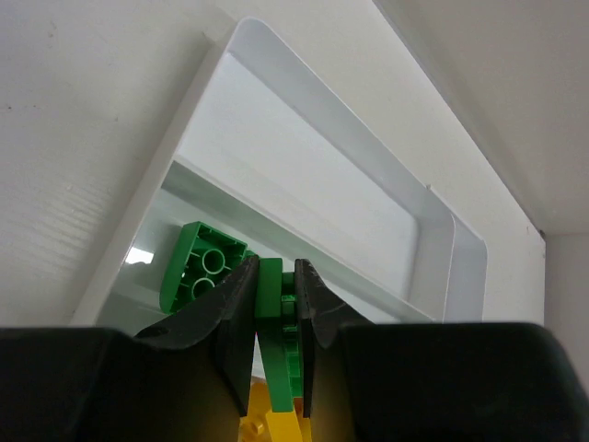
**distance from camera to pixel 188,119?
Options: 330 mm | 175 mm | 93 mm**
175 mm

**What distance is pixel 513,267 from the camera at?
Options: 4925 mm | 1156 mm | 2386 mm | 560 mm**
560 mm

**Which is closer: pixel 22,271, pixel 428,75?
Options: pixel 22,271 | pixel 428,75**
pixel 22,271

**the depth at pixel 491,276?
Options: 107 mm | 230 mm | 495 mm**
495 mm

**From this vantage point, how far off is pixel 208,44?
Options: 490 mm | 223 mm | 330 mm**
223 mm

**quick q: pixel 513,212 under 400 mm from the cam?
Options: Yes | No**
No

